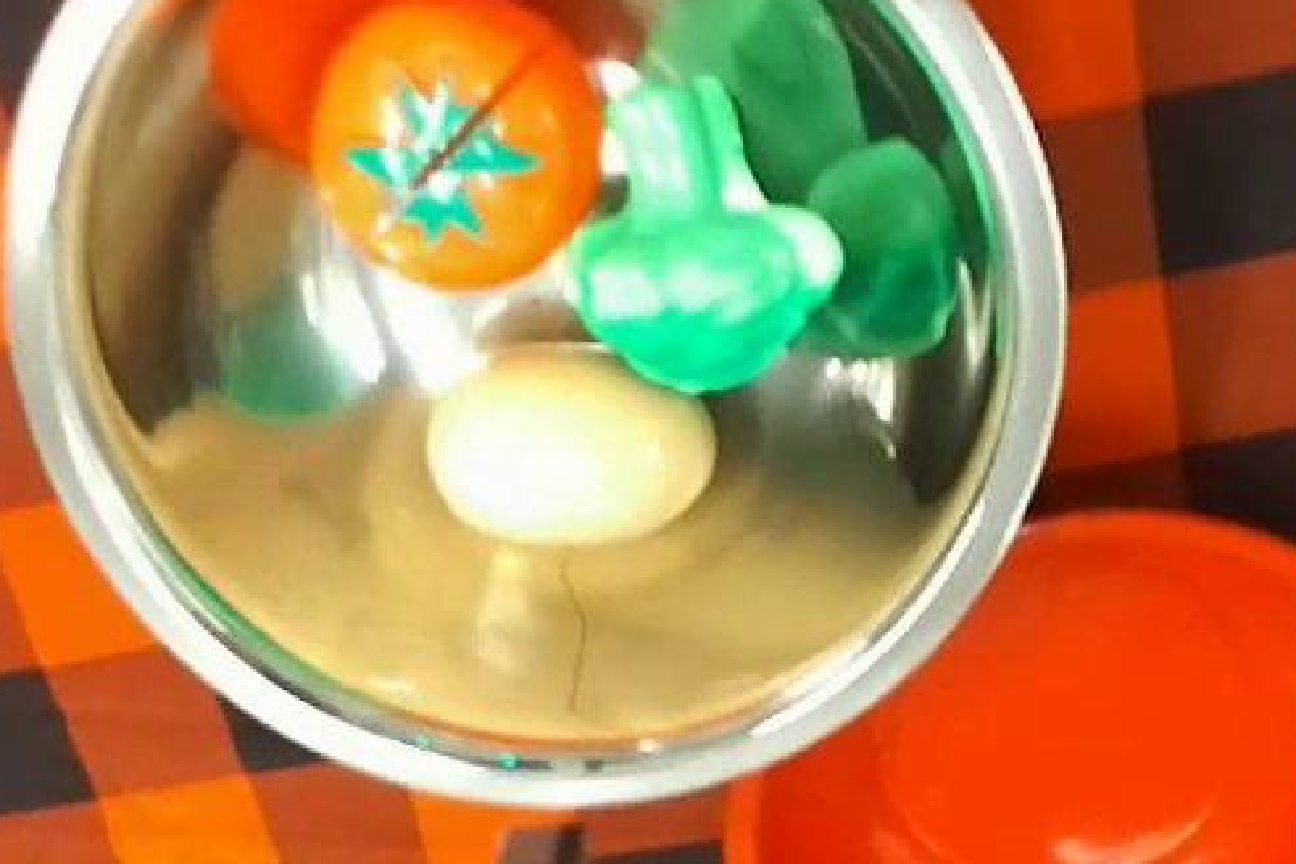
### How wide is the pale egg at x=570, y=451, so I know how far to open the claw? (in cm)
4.5 centimetres

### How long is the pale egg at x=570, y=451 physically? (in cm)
6.4 centimetres

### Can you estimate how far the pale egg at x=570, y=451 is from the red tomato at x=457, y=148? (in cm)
7.2 centimetres

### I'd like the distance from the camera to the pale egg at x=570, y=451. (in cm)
41.6 centimetres

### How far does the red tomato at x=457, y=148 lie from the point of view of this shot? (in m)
0.370 metres

